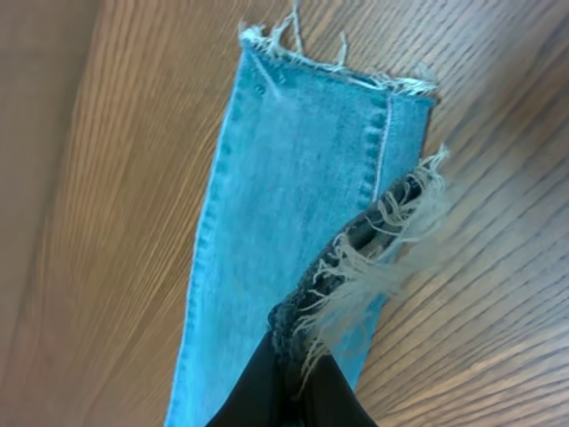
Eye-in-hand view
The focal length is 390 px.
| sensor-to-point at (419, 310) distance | 25.5 cm |
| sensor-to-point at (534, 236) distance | 20.6 cm |
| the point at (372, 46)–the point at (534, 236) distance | 13.7 cm |
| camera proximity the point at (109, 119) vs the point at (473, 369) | The point at (473, 369) |
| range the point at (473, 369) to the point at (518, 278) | 7.5 cm |
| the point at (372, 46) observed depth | 21.3 cm |
